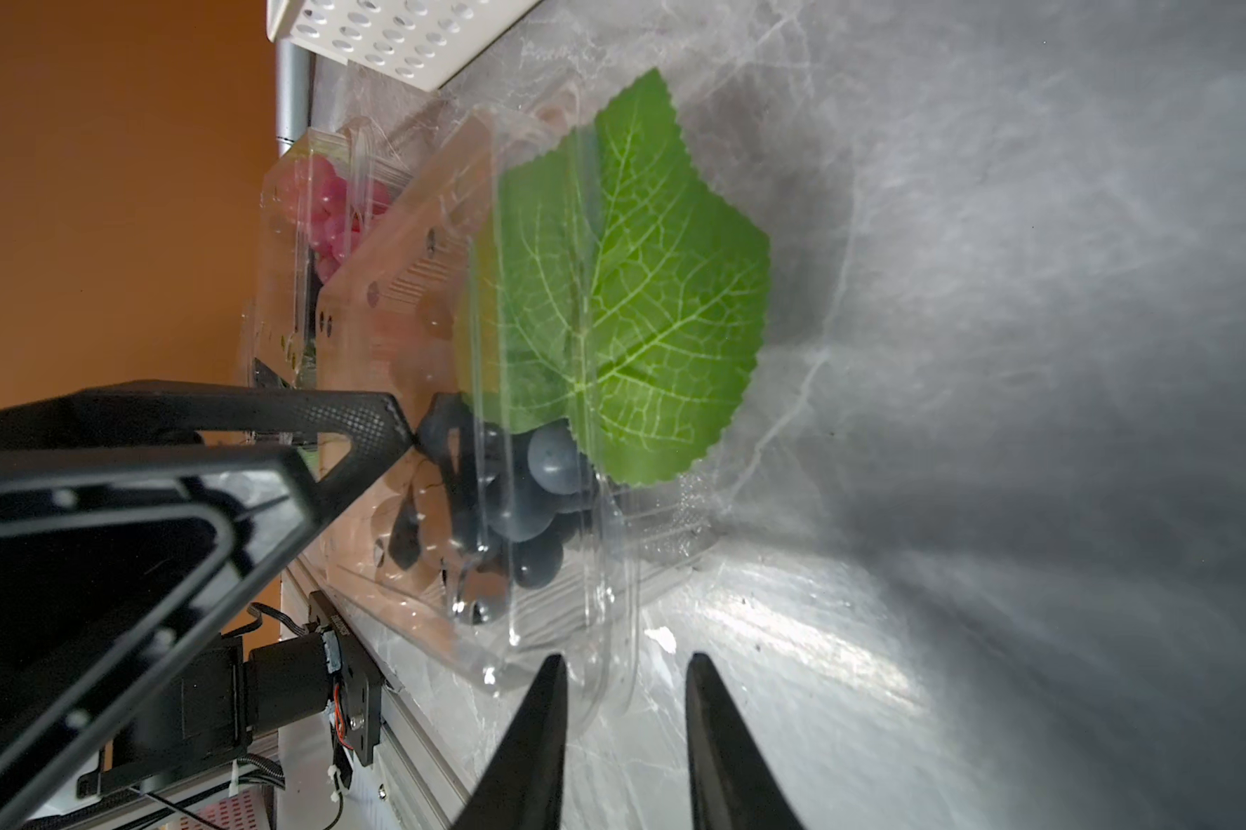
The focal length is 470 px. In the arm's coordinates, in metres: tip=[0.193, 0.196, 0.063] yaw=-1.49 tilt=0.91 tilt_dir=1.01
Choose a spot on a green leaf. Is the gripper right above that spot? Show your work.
Green leaf: pixel (626, 292)
Spot straight below the gripper: (771, 608)
Error right in the image ≈ 0.004 m
Error up in the image ≈ 0.072 m
Image right, in the arm's axes = (cos(yaw), sin(yaw)) = (cos(-1.49), sin(-1.49)) = (0.081, -0.997)
Image up, in the arm's axes = (-sin(yaw), cos(yaw)) = (0.997, 0.081)
Move = error right * image right + error up * image up = 0.004 * (0.081, -0.997) + 0.072 * (0.997, 0.081) = (0.072, 0.002) m
Goal = tip + move = (0.193, 0.196) + (0.072, 0.002) = (0.265, 0.198) m
Length of the move = sqrt(0.072^2 + 0.002^2) = 0.072 m
Lined up (within 0.02 m)? 0.072 >= 0.02, so no
